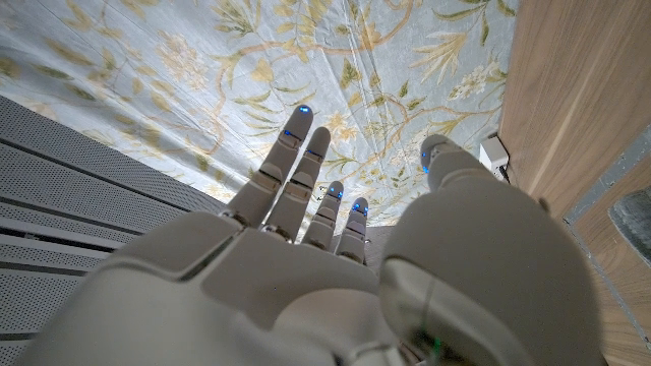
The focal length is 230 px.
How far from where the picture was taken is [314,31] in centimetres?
36.9

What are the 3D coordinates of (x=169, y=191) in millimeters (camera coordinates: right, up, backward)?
(-948, -4, -1337)

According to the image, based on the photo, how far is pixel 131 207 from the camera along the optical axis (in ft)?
3.77

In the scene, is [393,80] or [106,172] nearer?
[393,80]

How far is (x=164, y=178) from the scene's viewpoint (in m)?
1.34

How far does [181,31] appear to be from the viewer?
0.35 m

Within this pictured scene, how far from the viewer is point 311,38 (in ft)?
1.24

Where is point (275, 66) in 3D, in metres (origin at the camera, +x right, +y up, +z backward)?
(-0.098, 0.208, -0.408)

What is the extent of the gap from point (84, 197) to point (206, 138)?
37.68 inches

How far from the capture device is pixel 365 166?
68.0 centimetres

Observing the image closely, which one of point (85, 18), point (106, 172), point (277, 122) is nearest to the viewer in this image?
point (85, 18)

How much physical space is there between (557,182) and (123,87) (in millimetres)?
831

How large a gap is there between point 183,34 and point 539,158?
0.70 m

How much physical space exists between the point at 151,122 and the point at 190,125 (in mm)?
72

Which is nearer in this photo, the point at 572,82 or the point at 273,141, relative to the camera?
the point at 572,82

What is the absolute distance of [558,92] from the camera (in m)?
0.36

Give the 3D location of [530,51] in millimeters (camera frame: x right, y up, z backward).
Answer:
(345, 222, -388)

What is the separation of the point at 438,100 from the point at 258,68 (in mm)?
393

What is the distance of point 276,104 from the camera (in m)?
0.47

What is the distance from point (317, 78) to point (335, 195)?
1.114ft

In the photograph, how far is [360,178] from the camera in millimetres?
725

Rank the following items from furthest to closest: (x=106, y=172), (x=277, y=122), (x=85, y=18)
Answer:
(x=106, y=172), (x=277, y=122), (x=85, y=18)

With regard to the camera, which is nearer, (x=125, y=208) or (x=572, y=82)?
(x=572, y=82)
